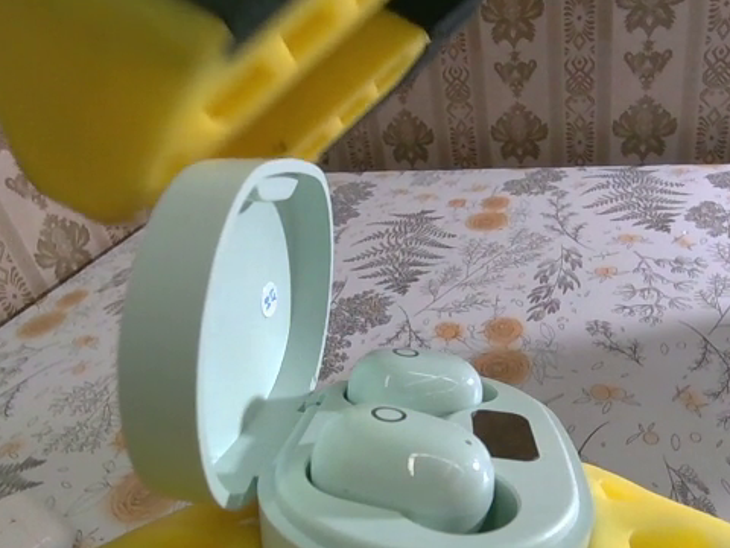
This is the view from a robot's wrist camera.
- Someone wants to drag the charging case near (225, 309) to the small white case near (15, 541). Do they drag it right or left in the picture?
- left
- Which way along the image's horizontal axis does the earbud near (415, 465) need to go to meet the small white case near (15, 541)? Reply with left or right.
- left
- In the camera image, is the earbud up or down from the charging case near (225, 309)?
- down
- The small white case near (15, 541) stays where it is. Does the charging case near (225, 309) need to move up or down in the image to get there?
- down
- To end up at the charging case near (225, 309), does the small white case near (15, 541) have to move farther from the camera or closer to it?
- closer
